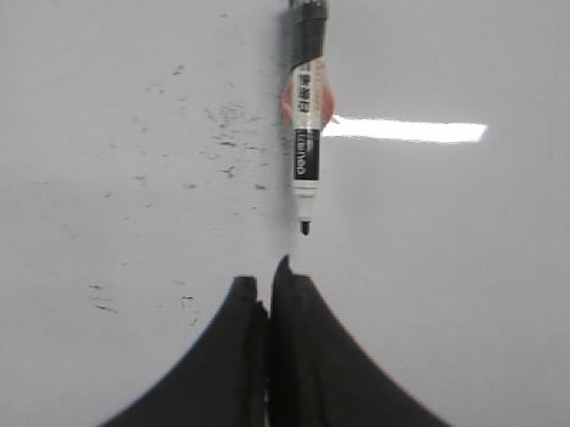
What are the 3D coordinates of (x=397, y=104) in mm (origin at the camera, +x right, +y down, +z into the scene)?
(65, -63, 344)

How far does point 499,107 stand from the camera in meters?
0.35

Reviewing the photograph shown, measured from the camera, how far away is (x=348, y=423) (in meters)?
0.07

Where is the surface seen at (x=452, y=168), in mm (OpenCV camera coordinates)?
(98, -27, 350)

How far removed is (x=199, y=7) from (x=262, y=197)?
0.372 feet

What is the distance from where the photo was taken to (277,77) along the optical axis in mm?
339

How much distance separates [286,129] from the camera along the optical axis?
34.2 cm

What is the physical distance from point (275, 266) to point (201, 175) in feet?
0.22

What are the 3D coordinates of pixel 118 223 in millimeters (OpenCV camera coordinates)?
(-96, 6, 341)

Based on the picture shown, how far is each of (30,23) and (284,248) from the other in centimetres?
19.1

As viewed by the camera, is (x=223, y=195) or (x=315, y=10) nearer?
(x=315, y=10)

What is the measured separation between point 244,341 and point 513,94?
30.2 cm

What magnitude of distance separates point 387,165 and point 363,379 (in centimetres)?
27.4

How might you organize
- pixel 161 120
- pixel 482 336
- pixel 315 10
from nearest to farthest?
pixel 315 10 → pixel 161 120 → pixel 482 336

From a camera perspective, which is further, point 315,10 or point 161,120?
point 161,120

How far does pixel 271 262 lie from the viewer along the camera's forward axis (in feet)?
1.15

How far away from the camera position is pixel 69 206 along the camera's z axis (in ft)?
1.11

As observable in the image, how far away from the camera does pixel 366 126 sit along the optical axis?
344 mm

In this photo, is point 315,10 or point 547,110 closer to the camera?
point 315,10

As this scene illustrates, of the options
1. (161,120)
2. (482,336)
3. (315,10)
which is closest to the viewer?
(315,10)

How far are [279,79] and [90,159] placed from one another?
117mm

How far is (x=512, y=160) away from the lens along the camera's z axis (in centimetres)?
35.2

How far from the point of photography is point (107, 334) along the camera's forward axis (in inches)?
13.67
